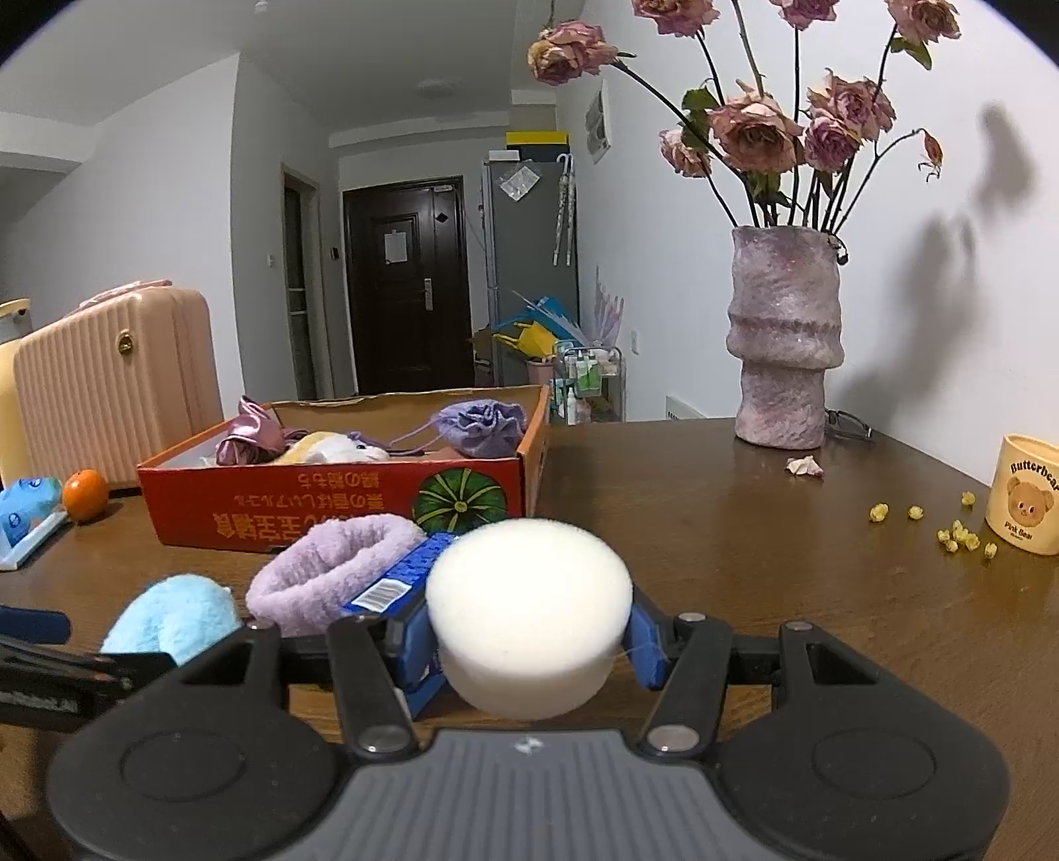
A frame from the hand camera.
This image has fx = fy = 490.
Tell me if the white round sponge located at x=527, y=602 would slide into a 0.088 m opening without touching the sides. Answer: yes
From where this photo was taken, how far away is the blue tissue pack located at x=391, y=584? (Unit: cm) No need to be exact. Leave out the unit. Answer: 19
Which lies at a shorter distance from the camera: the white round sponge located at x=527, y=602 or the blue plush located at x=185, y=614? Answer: white round sponge
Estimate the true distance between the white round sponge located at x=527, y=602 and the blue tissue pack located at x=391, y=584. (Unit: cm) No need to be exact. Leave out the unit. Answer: 10
